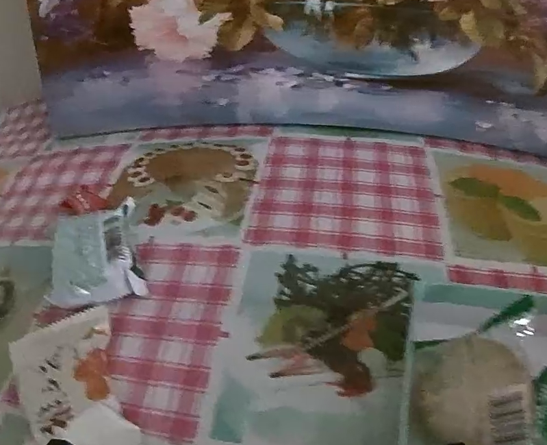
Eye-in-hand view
What distance is the surface at (157, 75) from the camera at, in cm? Answer in JSON.
Answer: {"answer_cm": 35}
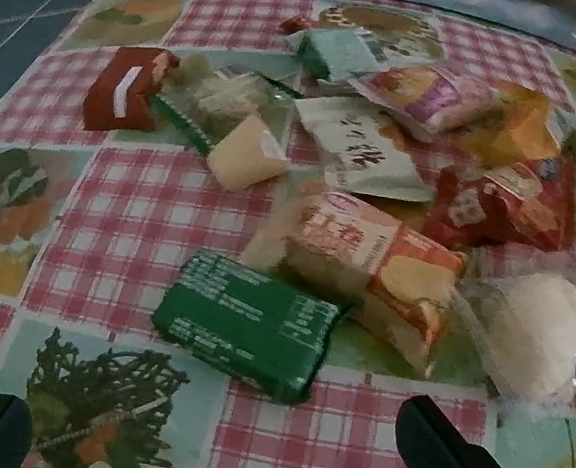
What distance is the surface at (389, 449) from the camera at, in cm? Answer in JSON.
Answer: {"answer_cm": 17}
